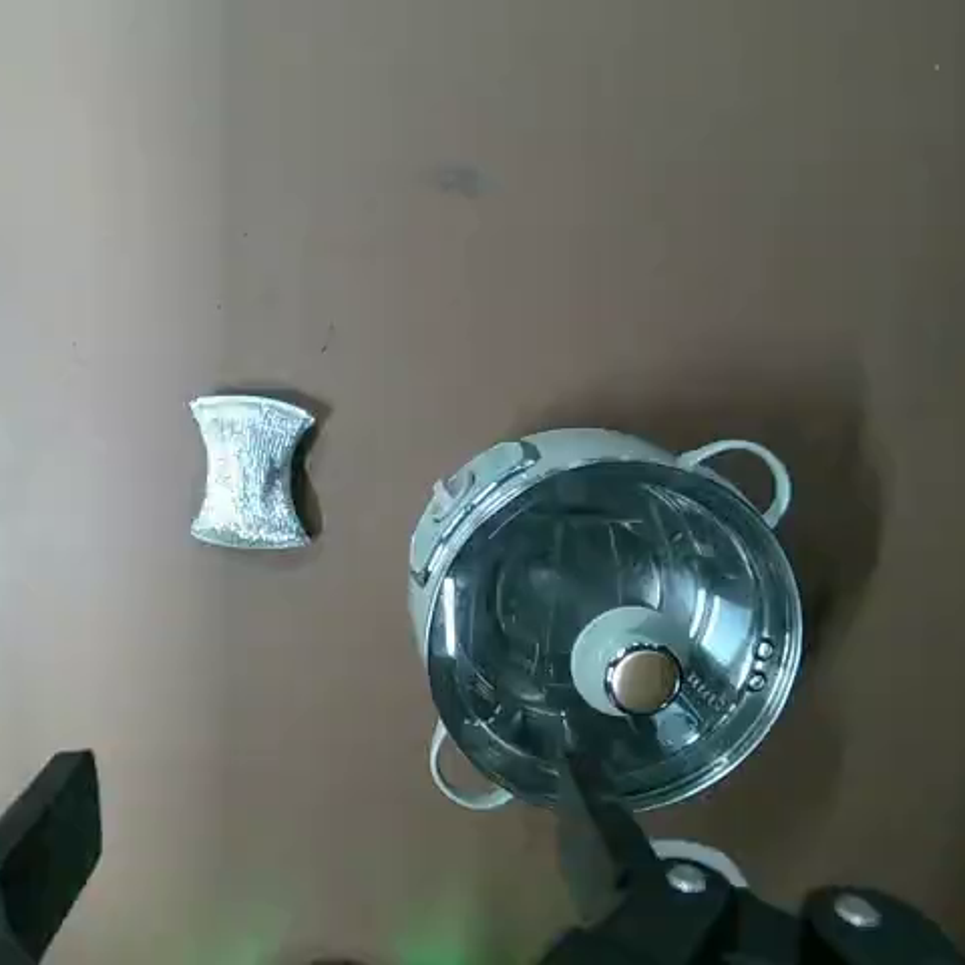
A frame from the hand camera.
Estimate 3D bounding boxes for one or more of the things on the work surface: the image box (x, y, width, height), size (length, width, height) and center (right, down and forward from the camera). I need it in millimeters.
- silver sponge: [191, 396, 123, 153]; [115, 91, 18]; [-178, -8, 585] mm

